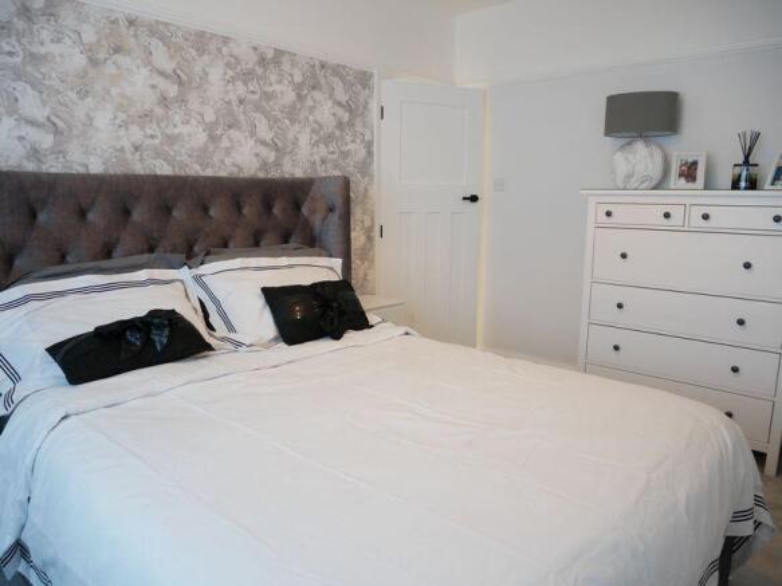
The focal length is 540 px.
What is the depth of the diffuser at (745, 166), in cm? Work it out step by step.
Opposite edges: (748, 130), (743, 190)
Physical size ≈ 29.4 cm
Size in the image = √((748 - 743)² + (190 - 130)²) = 60 px
Distance from the camera = focal length · physical size / size in the image = 540 · 29.4 / 60 = 264.6 cm
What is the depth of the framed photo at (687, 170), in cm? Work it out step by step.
Opposite edges: (687, 151), (687, 189)
Physical size ≈ 19.7 cm
Size in the image = 189 - 151 = 38 px
Distance from the camera = focal length · physical size / size in the image = 540 · 19.7 / 38 = 279.9 cm
